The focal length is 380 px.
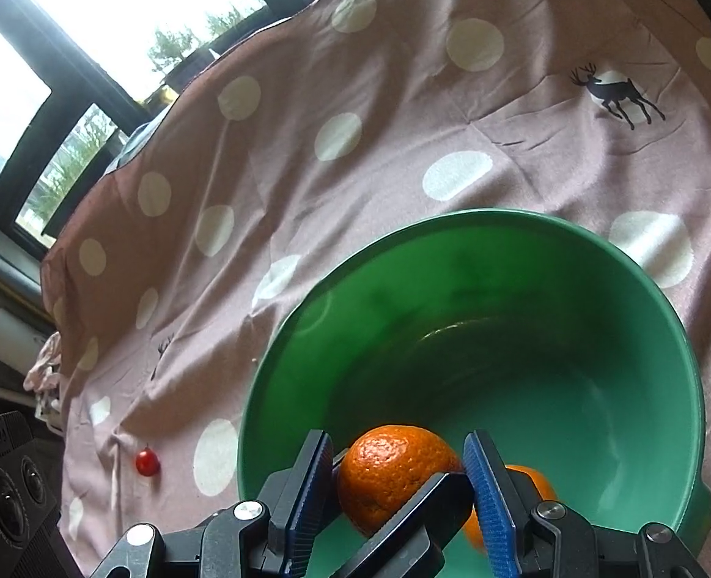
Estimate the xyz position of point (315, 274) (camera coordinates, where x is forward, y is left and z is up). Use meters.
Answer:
(0.333, 0.035, 0.013)

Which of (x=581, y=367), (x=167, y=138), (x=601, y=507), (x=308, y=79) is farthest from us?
(x=167, y=138)

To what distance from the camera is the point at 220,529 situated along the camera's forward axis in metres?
0.065

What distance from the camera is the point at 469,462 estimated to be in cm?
10.0

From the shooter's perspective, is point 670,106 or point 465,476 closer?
point 465,476

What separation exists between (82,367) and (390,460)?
70.9 centimetres

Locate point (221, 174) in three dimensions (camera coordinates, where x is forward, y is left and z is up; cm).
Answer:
(47.6, 18.3, 15.8)

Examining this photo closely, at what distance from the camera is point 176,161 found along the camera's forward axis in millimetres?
501

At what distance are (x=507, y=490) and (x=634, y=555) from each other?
36mm

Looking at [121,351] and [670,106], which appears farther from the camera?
[121,351]

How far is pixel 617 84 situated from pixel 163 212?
0.609m

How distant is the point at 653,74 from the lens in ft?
0.810

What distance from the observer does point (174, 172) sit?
0.507 meters

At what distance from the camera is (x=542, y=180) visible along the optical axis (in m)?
0.267

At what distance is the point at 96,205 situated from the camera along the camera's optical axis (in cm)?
52.7

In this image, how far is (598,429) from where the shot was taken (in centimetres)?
14.5

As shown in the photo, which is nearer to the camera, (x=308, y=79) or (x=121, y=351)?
(x=308, y=79)

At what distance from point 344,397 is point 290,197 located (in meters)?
0.277

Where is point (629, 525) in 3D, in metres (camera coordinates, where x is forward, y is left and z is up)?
(0.096, -0.106, -0.090)

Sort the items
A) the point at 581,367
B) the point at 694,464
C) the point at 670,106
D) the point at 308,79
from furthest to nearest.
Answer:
the point at 308,79 > the point at 670,106 > the point at 581,367 > the point at 694,464

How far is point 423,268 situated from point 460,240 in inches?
1.16

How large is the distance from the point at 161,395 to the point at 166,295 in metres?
0.206

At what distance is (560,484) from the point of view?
144 millimetres
